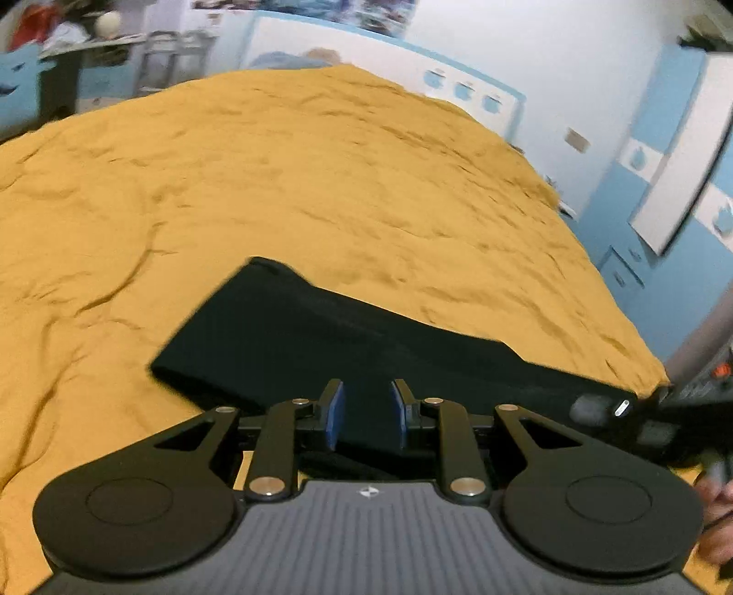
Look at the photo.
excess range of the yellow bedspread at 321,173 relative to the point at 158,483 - 57.9cm
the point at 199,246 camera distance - 35.1cm
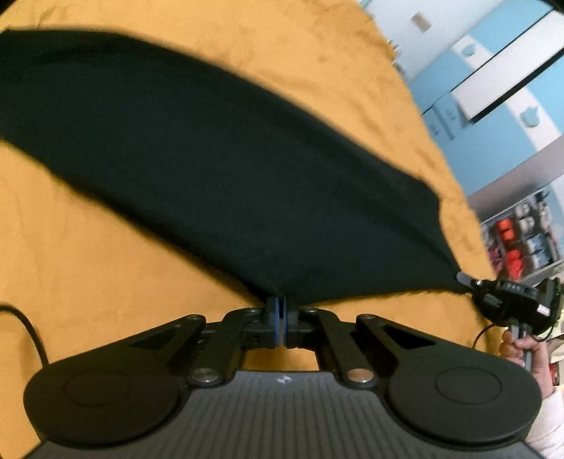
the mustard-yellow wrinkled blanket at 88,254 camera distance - 12.1cm
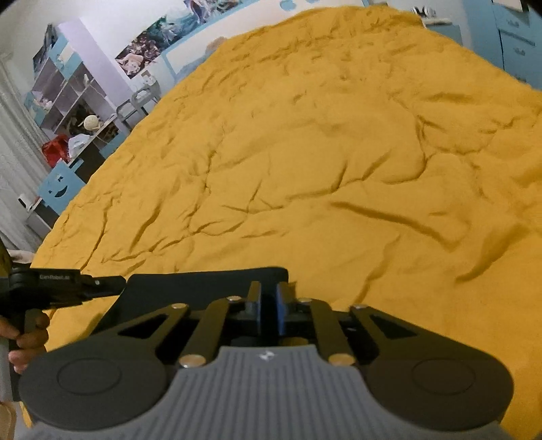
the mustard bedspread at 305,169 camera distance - 29.0cm
